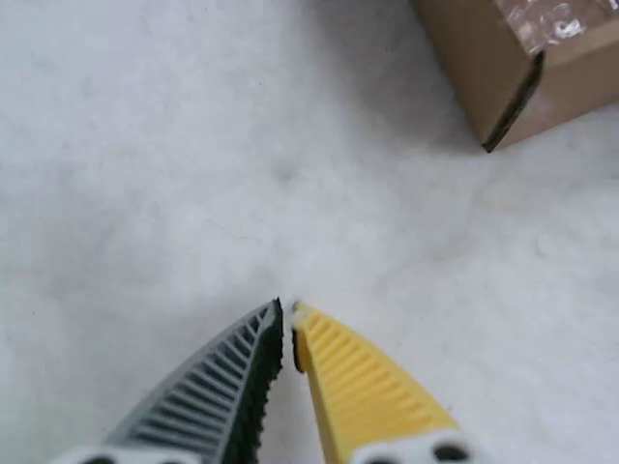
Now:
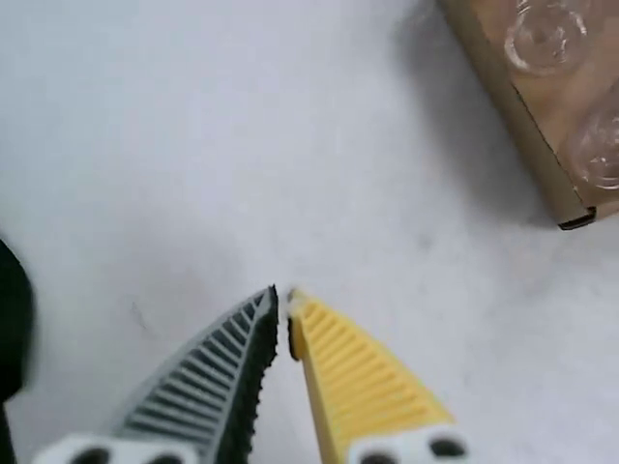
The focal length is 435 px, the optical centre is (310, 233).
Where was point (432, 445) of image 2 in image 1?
on the gripper
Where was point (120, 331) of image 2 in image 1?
out of view
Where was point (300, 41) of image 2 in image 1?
out of view
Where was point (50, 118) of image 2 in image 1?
out of view
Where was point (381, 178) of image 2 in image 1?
[237, 61]
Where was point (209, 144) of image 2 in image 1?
out of view
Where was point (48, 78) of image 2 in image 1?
out of view
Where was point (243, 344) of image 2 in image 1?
on the gripper
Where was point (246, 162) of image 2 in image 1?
[41, 32]
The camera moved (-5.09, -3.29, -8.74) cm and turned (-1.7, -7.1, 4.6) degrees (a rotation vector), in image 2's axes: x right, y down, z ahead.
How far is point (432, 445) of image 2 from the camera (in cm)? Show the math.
Match in image 1: it moves with the camera, so can't triangulate
Depth by eye ≈ 7.7 cm
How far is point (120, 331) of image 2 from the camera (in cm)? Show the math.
Match in image 1: out of view, so can't triangulate
Depth by eye ≈ 28.3 cm
